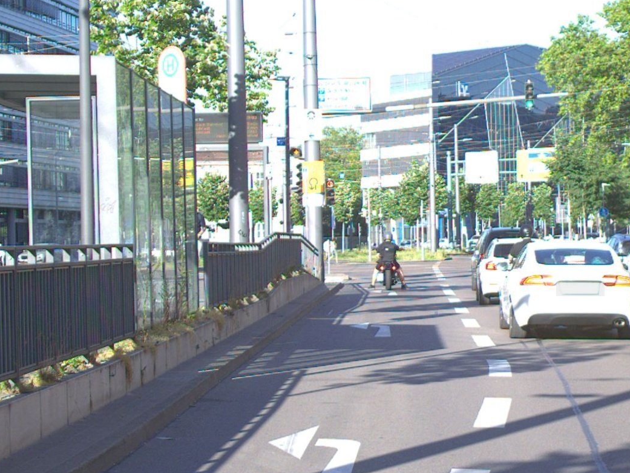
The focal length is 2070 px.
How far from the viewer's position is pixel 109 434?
14.5m

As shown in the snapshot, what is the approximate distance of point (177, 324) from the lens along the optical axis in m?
21.8

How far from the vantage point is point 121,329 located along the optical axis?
17.6 m

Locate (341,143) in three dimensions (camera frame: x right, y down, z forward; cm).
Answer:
(78, -272, 6097)

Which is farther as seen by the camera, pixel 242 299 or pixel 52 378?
pixel 242 299

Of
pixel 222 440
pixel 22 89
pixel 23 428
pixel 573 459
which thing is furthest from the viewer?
pixel 22 89

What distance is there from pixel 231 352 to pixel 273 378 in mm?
2520

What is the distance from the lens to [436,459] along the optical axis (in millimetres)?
14122

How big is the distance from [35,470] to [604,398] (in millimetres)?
8481

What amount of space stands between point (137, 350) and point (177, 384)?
2.73 ft

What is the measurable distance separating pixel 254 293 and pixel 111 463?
709 inches

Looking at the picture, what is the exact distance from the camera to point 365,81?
6610 centimetres

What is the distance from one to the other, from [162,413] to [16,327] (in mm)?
2961

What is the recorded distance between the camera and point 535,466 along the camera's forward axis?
13798 mm

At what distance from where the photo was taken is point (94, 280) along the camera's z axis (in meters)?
16.2

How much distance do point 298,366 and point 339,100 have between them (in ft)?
140

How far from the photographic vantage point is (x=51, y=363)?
1441 cm

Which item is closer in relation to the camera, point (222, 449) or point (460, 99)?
point (222, 449)

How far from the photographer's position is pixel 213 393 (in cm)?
1892

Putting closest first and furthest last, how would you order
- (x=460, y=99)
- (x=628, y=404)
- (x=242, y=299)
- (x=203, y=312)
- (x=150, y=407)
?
1. (x=150, y=407)
2. (x=628, y=404)
3. (x=203, y=312)
4. (x=242, y=299)
5. (x=460, y=99)

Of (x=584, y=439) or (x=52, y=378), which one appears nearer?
(x=52, y=378)

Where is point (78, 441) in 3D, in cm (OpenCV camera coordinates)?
(-159, 137, 1400)

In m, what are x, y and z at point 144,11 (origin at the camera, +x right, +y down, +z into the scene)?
(-2.65, -3.47, 32.42)
